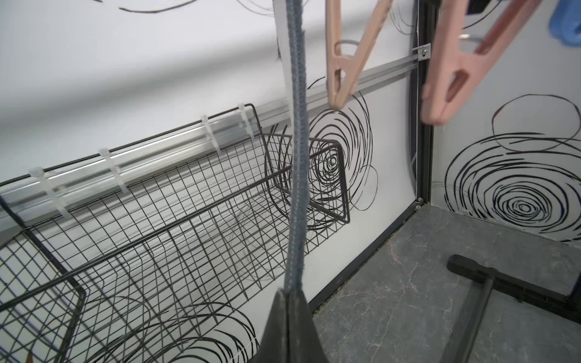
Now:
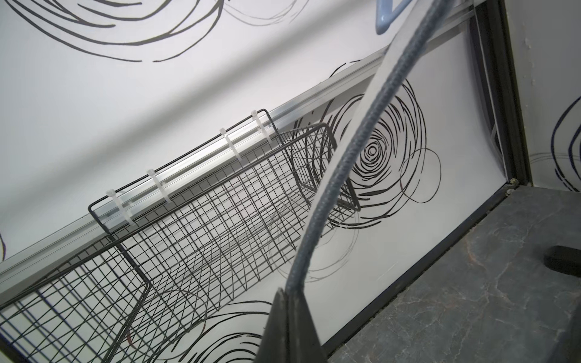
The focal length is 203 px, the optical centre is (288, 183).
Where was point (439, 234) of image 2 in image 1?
[370, 237]
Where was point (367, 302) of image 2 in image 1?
[312, 296]
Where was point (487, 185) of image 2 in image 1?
[404, 201]
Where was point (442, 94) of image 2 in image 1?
[387, 123]
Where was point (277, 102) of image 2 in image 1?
[262, 101]
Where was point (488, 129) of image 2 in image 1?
[410, 158]
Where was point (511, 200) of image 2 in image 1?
[419, 214]
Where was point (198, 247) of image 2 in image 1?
[151, 245]
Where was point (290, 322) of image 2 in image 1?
on the gripper
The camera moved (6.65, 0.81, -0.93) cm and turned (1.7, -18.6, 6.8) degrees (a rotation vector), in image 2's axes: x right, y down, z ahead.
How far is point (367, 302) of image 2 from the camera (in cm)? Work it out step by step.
In image 1: (312, 296)
Lens distortion: small, but non-square pixels can throw off triangulation
Depth by eye ~ 43.9 cm
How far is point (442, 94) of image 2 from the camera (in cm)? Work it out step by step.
In image 1: (387, 123)
Lens distortion: small
Corrected for the turn = (387, 123) rotated by (-1.7, 18.6, -6.8) degrees = (476, 97)
Disparity in x = 476 - 442 = 34 px
Pixels from centre = 476 - 288 = 188 px
Depth = (focal length * move right - pixels from centre * move ahead) / disparity = (203 * 6.65 - 188 * (-0.93)) / 34 = (1349.95 - (-174.84)) / 34 = 1524.79 / 34 = 44.8 cm
